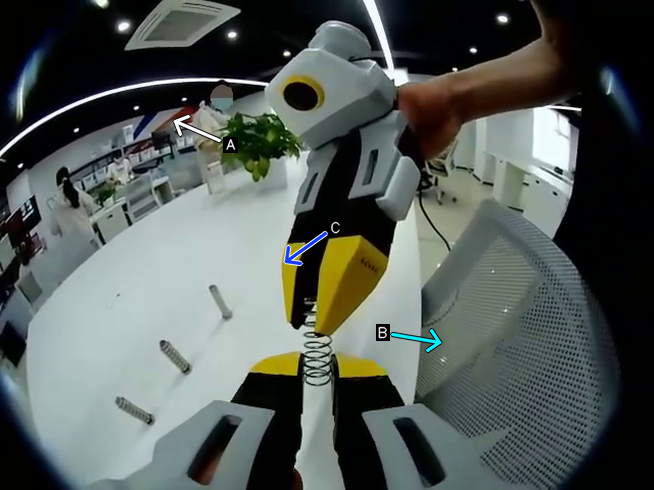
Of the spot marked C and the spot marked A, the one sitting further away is the spot marked A.
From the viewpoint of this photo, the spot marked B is 241 mm away.
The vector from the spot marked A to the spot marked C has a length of 6345 mm.
